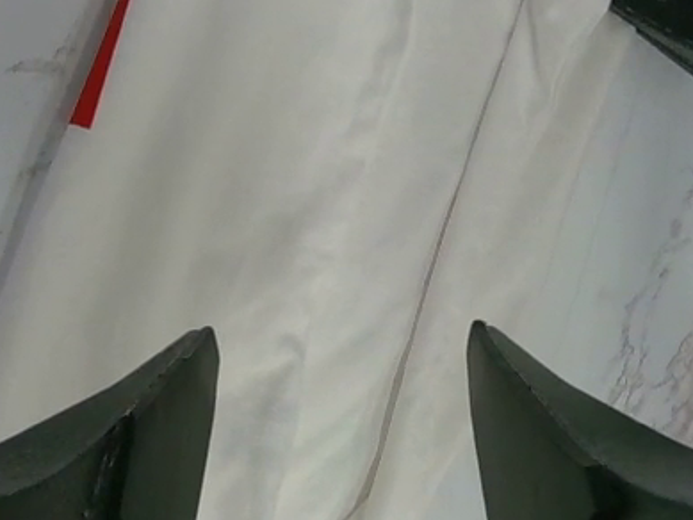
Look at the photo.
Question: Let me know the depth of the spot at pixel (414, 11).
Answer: 30.5 cm

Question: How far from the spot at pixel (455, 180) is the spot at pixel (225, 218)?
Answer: 12.0 cm

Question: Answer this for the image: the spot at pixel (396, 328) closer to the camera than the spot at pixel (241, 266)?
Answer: nope

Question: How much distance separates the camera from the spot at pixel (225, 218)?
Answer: 27.8 cm

